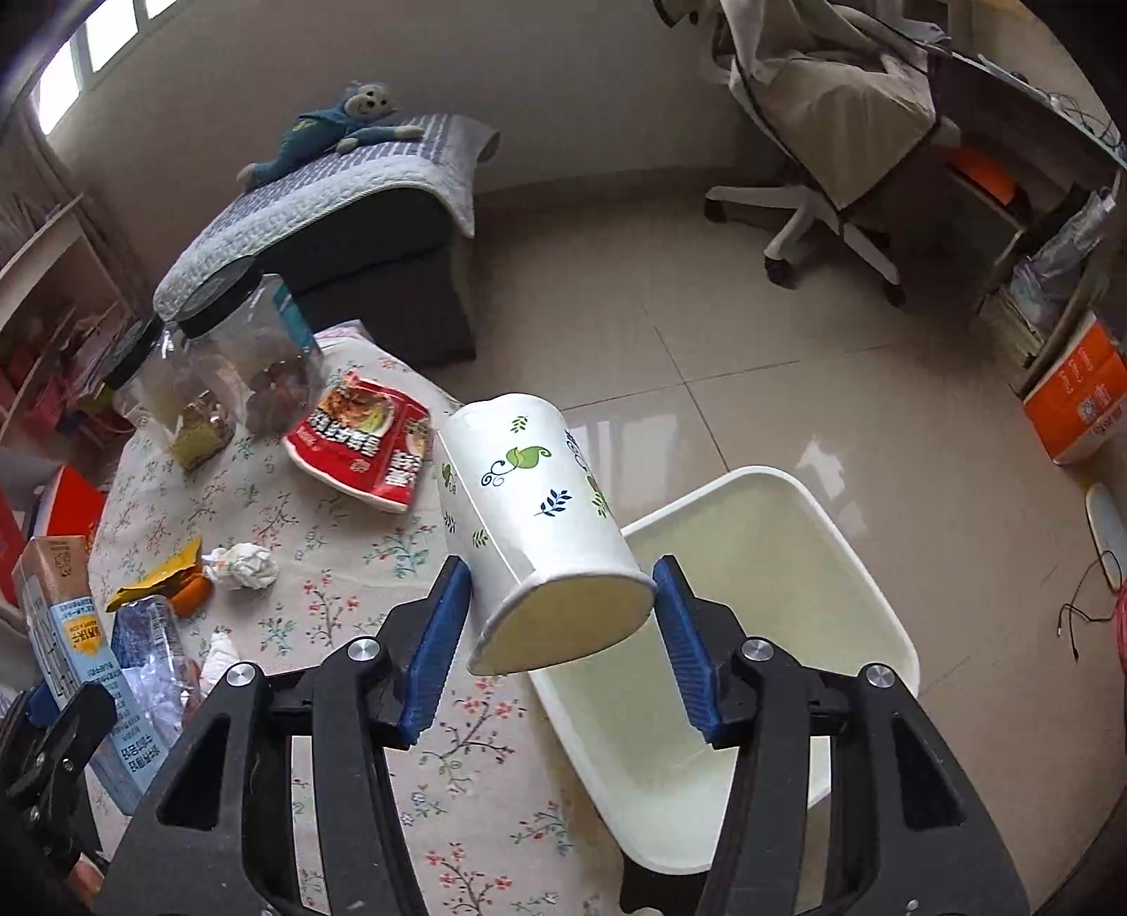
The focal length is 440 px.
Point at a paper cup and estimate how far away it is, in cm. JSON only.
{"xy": [561, 590], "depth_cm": 9.5}
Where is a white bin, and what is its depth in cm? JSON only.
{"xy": [753, 542], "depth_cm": 33.1}
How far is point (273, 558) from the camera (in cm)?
29.1
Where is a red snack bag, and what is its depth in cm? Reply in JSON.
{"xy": [365, 440], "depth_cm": 29.2}
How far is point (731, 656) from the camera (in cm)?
7.6
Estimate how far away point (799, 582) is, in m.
0.305
